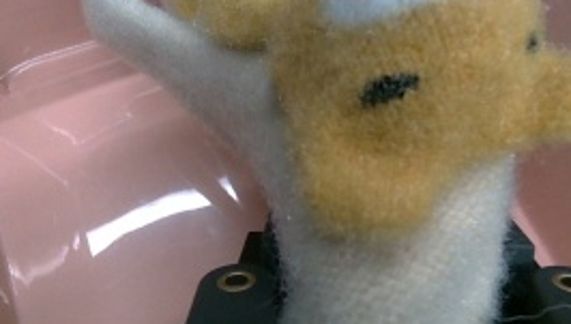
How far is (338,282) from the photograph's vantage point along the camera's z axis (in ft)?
0.22

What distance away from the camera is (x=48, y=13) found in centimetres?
17.6

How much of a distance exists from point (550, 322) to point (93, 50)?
186mm

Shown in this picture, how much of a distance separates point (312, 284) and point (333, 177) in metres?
0.02

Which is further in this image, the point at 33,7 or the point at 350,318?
the point at 33,7

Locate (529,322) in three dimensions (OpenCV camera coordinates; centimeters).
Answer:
(3.8, 2.5, 6.8)

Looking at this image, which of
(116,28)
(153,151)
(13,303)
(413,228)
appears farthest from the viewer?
(153,151)

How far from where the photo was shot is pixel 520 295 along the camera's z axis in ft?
0.24

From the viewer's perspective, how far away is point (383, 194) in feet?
0.20

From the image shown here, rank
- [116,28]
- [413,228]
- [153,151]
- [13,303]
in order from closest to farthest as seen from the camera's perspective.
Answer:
[413,228], [116,28], [13,303], [153,151]

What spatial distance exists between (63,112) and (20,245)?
5.2 centimetres

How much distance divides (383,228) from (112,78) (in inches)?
6.27

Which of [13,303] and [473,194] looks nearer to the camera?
[473,194]

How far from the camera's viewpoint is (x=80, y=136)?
0.606 feet

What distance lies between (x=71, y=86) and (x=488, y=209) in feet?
0.56

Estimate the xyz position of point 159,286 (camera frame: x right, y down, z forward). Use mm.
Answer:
(-42, 43, 163)

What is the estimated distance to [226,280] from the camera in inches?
3.10

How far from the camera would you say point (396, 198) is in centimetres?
6.2

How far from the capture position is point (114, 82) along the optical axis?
0.19 m

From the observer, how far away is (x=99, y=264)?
16.6cm

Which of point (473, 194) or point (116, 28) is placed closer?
point (473, 194)

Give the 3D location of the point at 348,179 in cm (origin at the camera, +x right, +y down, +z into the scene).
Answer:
(0.9, 0.2, 6.3)

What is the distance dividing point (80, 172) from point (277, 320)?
0.440ft
